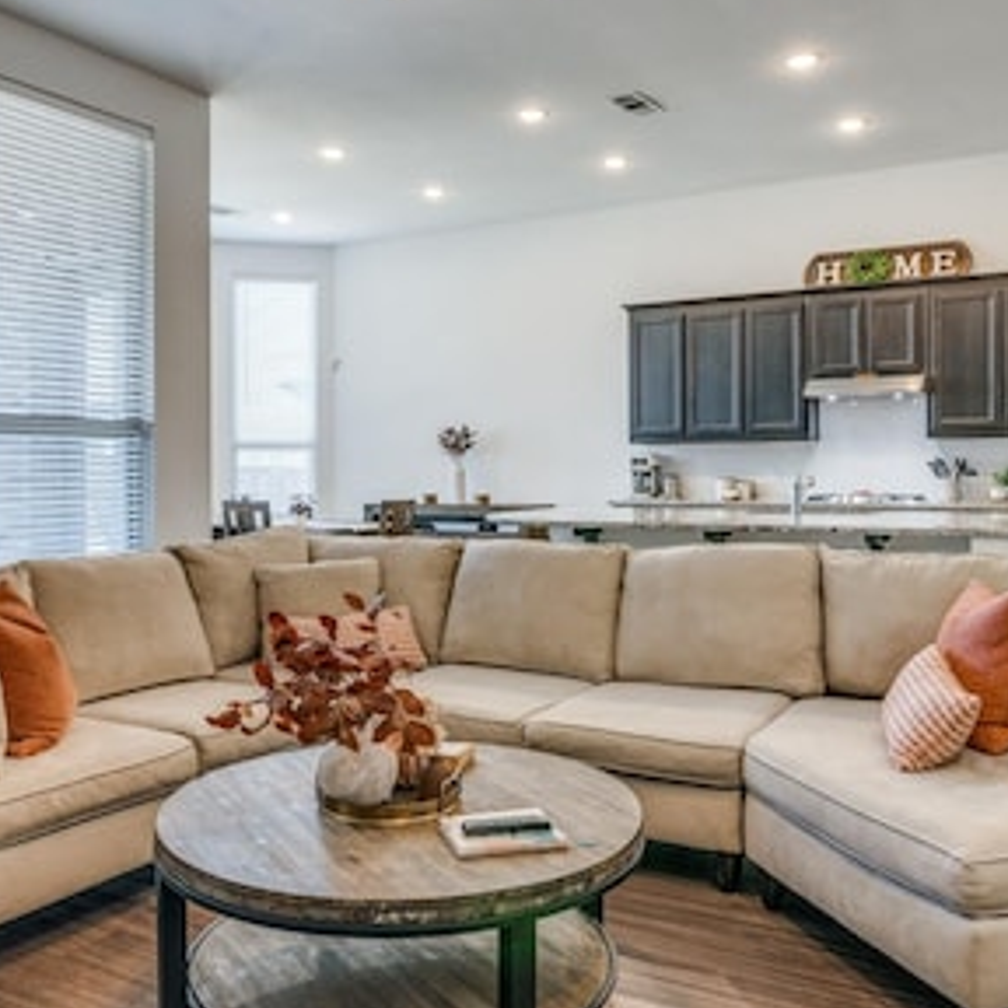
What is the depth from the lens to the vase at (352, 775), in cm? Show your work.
Opposite edges: (316, 774), (398, 774)
Physical span across the view: about 16.7 cm
Span in the image = 398 - 316 = 82 px
Focal length: about 1090 px
Depth = focal length * physical span / span in the image = 1090 * 16.7 / 82 = 222.0 cm
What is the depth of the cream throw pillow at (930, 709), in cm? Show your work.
Opposite edges: (931, 644), (931, 771)
Physical span across the view: about 30.7 cm
Span in the image = 771 - 644 = 127 px
Depth = focal length * physical span / span in the image = 1090 * 30.7 / 127 = 263.5 cm
